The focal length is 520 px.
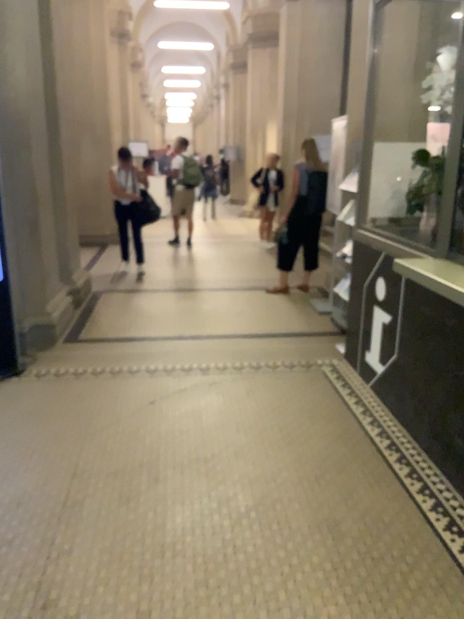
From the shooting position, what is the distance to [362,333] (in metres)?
3.73

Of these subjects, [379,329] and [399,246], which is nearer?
[399,246]

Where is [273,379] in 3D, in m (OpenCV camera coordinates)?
(0.29, 0.53, 3.63)

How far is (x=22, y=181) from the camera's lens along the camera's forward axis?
12.8ft

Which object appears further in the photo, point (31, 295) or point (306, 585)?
point (31, 295)

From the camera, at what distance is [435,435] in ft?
8.60

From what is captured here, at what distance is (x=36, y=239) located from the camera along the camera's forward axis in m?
4.12

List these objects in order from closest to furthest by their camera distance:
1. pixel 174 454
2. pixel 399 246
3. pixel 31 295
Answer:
pixel 174 454, pixel 399 246, pixel 31 295

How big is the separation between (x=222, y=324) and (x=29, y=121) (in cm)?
228

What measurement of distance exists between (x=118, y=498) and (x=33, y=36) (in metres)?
3.42

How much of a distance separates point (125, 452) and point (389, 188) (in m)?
2.46

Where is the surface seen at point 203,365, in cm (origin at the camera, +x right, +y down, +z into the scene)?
(-21, 46, 384)

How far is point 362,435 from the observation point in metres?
2.87

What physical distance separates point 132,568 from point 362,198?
3496mm

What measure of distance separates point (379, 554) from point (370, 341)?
5.57 ft

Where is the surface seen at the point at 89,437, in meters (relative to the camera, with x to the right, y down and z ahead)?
(-0.76, 0.73, 2.82)

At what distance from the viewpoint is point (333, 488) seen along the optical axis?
2406 millimetres

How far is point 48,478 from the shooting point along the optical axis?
245cm

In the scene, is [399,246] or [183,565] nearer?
[183,565]

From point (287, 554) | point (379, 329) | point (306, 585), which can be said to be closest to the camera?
point (306, 585)

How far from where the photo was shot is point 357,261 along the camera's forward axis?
12.3 feet

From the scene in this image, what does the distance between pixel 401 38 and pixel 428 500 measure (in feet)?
12.2

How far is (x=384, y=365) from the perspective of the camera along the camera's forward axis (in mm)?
3250
